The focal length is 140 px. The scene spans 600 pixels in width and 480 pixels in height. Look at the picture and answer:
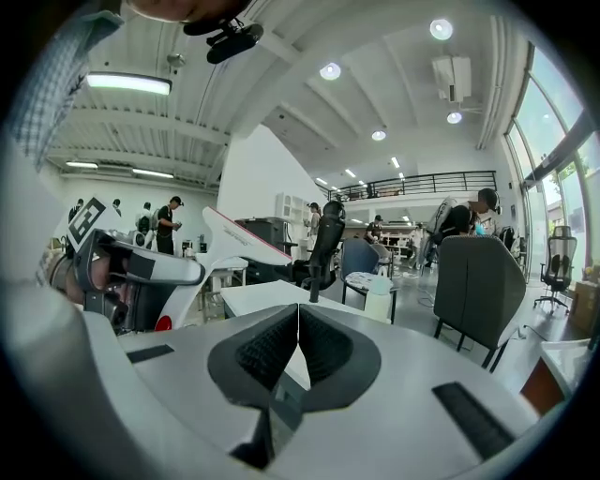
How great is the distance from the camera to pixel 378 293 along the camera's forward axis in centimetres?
40.9

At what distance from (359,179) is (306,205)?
405.6cm

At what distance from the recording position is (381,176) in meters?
5.529

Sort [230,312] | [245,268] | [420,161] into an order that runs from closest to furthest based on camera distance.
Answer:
[230,312] → [245,268] → [420,161]

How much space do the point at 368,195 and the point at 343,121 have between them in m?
3.245

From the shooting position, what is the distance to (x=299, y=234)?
12.242 ft

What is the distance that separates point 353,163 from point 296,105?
3.406m

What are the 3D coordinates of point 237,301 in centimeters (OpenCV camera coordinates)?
(-28.3, 29.6, 57.6)

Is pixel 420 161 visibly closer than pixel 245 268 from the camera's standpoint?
No

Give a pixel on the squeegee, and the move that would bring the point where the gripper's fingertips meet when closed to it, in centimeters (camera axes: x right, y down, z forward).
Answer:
(247,238), offset (-6.4, -4.9, 7.4)

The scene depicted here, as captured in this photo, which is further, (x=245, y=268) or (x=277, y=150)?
(x=277, y=150)

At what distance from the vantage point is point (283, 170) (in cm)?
341.5

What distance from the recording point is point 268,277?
1780 millimetres

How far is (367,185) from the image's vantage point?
5.764m

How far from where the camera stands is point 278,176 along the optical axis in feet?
10.906

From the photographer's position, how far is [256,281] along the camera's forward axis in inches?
72.95

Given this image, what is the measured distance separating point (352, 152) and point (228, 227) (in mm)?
7156

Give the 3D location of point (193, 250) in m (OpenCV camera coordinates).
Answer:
(-1.967, 0.276, 2.246)
